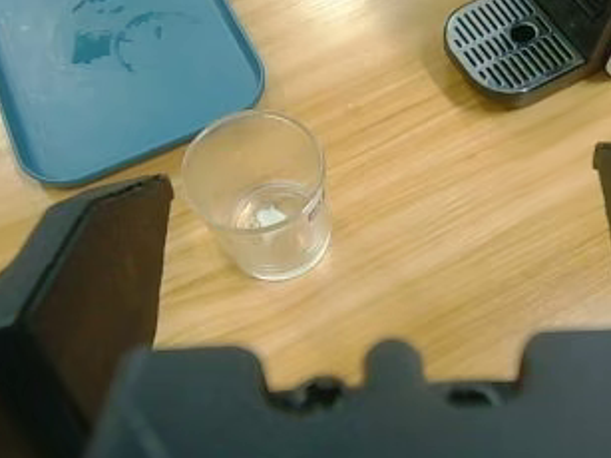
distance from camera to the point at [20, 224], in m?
0.400
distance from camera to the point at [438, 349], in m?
0.338
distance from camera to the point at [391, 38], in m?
0.432
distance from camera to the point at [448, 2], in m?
0.440
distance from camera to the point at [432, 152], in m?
0.391
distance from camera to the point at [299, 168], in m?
0.378
